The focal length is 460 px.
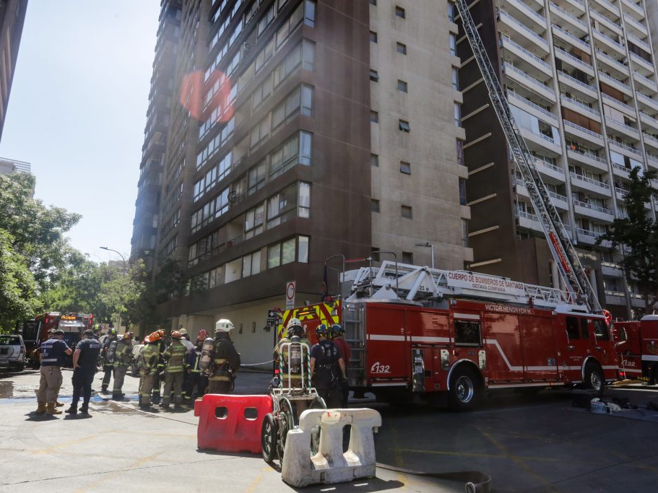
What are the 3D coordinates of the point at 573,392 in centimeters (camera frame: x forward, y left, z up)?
(1540, -832, -495)

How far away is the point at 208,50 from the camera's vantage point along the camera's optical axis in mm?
39667

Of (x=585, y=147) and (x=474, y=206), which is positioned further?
(x=585, y=147)

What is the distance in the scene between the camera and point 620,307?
3872cm

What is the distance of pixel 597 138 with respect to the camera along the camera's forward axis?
41482 millimetres

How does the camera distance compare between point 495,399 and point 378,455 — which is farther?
point 495,399

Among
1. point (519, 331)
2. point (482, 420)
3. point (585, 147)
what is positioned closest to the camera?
point (482, 420)

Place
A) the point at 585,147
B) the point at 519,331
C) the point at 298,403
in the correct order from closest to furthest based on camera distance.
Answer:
the point at 298,403 < the point at 519,331 < the point at 585,147

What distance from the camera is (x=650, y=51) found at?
52.9 metres

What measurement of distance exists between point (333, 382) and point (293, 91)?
19607mm

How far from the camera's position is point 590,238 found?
3832cm

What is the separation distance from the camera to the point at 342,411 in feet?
17.6

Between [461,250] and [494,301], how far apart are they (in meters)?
14.6

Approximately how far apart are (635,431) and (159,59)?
66697mm

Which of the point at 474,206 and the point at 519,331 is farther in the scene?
the point at 474,206

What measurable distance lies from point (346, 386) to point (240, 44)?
2970 centimetres

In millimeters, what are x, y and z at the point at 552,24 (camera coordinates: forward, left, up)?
(42962, -21135, 21001)

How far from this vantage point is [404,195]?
2640 cm

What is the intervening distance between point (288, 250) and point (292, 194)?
276 centimetres

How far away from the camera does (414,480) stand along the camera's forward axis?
17.2ft

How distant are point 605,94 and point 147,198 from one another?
52370mm

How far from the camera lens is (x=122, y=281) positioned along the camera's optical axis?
43.6 metres

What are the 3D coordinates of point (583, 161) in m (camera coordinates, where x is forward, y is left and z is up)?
(39.59, -22.28, 7.45)
